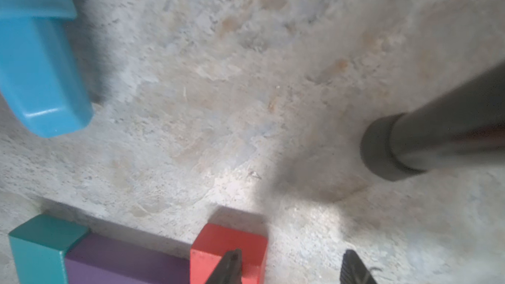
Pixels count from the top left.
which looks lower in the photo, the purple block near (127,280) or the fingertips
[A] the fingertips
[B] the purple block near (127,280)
B
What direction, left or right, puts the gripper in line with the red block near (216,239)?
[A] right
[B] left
B
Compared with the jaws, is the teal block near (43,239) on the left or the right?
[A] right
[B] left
B
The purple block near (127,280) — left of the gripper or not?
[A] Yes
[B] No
A
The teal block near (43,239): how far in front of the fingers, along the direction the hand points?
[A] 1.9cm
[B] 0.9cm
A
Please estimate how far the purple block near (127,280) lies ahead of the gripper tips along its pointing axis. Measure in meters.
0.007m
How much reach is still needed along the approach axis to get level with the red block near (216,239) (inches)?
0.5in
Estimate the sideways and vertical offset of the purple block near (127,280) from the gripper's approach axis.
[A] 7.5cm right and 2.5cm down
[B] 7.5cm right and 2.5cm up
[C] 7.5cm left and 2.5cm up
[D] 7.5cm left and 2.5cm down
D
